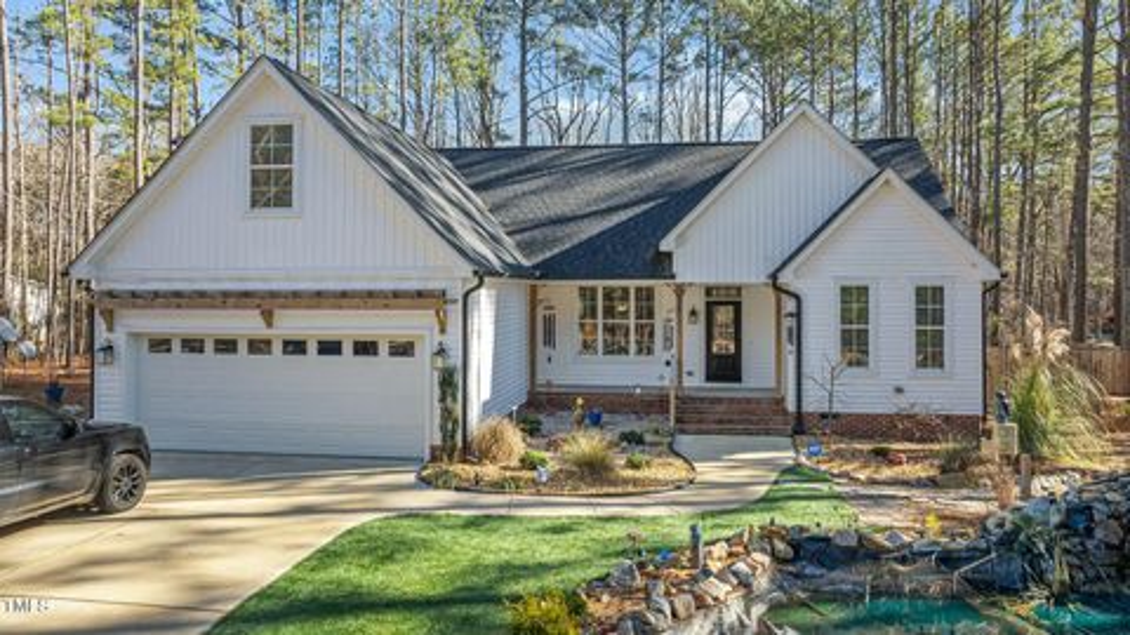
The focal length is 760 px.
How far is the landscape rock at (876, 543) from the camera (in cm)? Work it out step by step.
Edge pixels: (860, 538), (894, 547)
Actual size ~ 36.6 cm
Size in the image = sqrt((894 - 860)**2 + (547 - 538)**2) = 35 px
Depth = focal length * actual size / size in the image = 760 * 36.6 / 35 = 794.7 cm
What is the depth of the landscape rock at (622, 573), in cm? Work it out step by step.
Edge pixels: (606, 576), (641, 576)
Actual size ~ 31.3 cm
Size in the image = 641 - 606 = 35 px
Depth = focal length * actual size / size in the image = 760 * 31.3 / 35 = 679.7 cm
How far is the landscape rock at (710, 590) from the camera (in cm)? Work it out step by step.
Edge pixels: (697, 583), (726, 599)
Actual size ~ 28.9 cm
Size in the image = sqrt((726 - 697)**2 + (599 - 583)**2) = 33 px
Depth = focal length * actual size / size in the image = 760 * 28.9 / 33 = 665.6 cm
